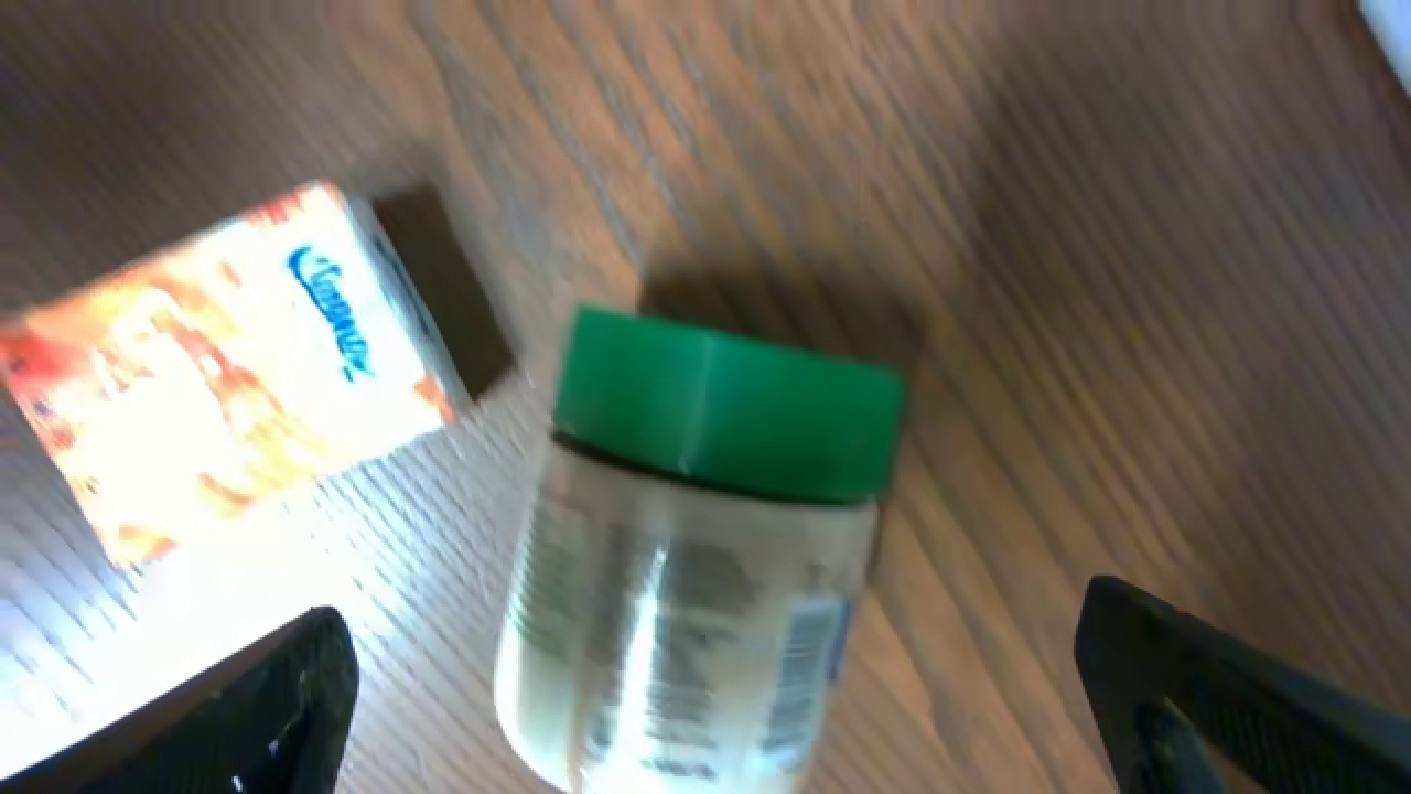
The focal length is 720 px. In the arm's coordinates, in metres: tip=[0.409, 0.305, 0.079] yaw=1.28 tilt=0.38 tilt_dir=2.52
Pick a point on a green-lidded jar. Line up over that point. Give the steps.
Green-lidded jar: at (706, 420)
Spot straight below the gripper: (681, 600)
Gap right in the picture: about 0.005 m
Gap up in the picture: about 0.029 m
Picture right, in the arm's axes = (cos(yaw), sin(yaw)) = (cos(1.28), sin(1.28)) = (0.287, 0.958)
Picture up, in the arm's axes = (-sin(yaw), cos(yaw)) = (-0.958, 0.287)
Move = gap right * picture right + gap up * picture up = 0.005 * (0.287, 0.958) + 0.029 * (-0.958, 0.287) = (-0.026, 0.013) m
Goal = tip + move = (0.409, 0.305) + (-0.026, 0.013) = (0.383, 0.318) m
Length of the move = sqrt((-0.026)^2 + 0.013^2) = 0.029 m
Lined up before the move (within 0.02 m)? 0.029 >= 0.02, so no
